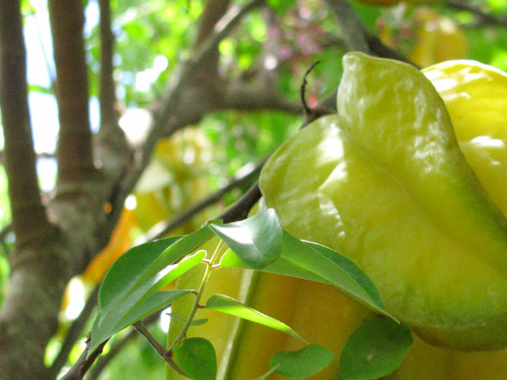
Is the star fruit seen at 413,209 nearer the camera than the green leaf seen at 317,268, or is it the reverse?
the green leaf
